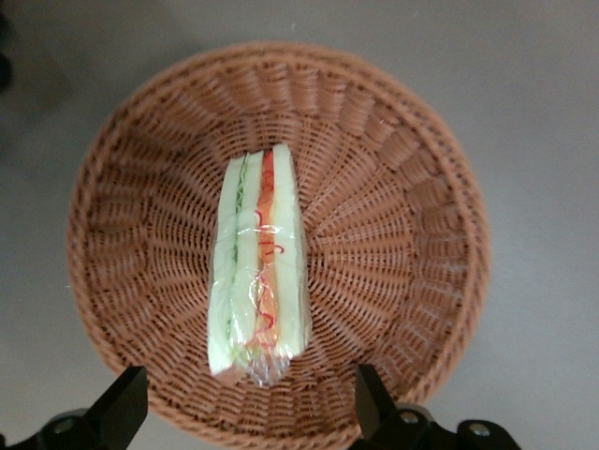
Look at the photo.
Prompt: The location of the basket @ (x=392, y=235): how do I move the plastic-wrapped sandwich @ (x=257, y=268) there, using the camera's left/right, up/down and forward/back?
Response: Right by 0.101 m, then up by 0.020 m, then forward by 0.057 m

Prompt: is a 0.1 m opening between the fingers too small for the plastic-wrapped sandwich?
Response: No

